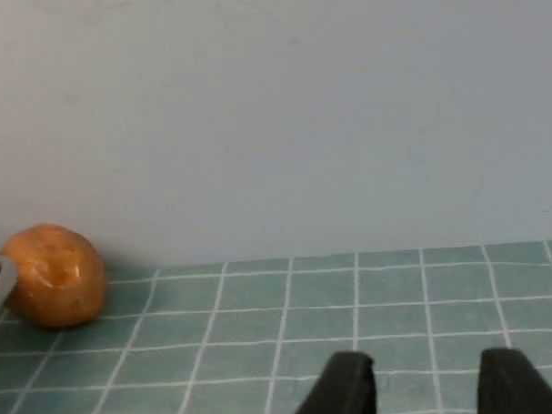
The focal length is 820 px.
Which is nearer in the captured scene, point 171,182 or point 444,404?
point 444,404

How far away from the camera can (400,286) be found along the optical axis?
455 millimetres

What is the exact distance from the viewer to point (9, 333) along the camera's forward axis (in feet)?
1.551

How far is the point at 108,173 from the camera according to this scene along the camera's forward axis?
19.70 inches

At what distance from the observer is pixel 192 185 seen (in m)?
0.498

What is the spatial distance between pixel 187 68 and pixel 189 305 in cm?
13.2

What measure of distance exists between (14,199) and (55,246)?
60 mm

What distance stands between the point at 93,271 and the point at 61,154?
77 mm

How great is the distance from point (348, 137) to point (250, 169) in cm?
6.1

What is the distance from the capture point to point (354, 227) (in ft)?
1.626

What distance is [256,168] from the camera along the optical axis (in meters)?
0.488

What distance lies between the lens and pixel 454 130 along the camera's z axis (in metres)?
0.464

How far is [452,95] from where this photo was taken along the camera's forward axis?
0.455 meters

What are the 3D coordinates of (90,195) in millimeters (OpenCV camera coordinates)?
(-109, -7, 509)

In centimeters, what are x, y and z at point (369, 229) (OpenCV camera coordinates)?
(5.6, 1.4, 49.5)

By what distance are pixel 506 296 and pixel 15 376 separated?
25.3 centimetres

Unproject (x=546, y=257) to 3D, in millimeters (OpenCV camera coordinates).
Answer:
(155, 29, 461)

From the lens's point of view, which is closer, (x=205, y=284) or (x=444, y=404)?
(x=444, y=404)

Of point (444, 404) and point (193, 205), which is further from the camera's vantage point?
point (193, 205)

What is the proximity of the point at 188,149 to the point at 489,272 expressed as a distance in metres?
0.187

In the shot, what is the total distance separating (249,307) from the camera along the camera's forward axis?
46.1cm
